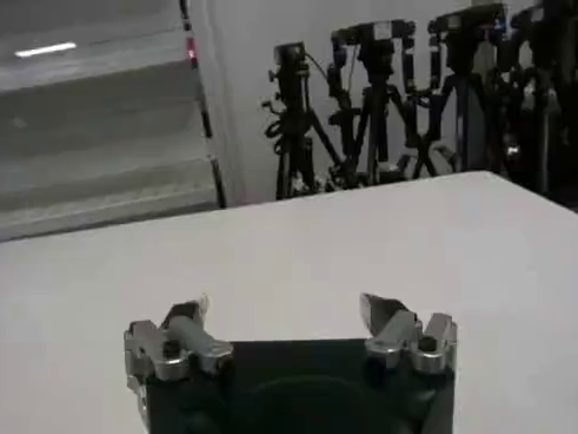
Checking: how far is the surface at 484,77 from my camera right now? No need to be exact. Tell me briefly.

1.2 meters from the camera.

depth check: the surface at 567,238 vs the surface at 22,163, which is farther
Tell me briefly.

Farther: the surface at 22,163

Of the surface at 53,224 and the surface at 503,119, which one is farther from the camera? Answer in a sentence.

I'd go with the surface at 503,119.

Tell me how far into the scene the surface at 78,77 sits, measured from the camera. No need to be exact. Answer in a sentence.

It's 1.0 meters away.

